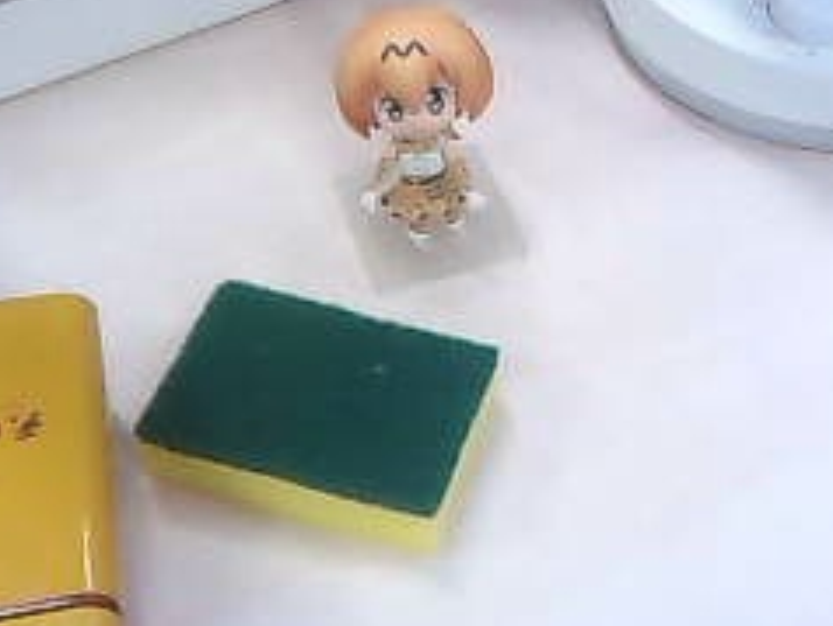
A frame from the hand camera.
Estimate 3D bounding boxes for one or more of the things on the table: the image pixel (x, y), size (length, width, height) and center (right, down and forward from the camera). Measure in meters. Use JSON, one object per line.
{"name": "anime figurine", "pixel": [407, 78], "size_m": [0.053, 0.036, 0.097], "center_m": [0.001, -0.059, 0.584]}

